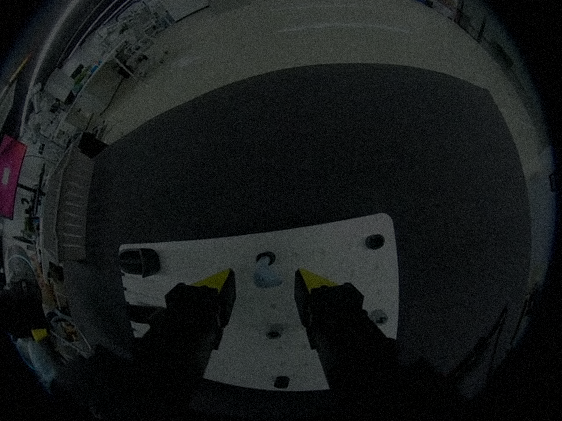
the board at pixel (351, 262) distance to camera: 12 cm
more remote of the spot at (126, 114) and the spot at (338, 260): The spot at (126, 114)
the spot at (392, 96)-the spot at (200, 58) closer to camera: The spot at (392, 96)
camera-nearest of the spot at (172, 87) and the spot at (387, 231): The spot at (387, 231)
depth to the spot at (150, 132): 22 cm
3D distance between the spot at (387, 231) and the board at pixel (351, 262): 4 cm
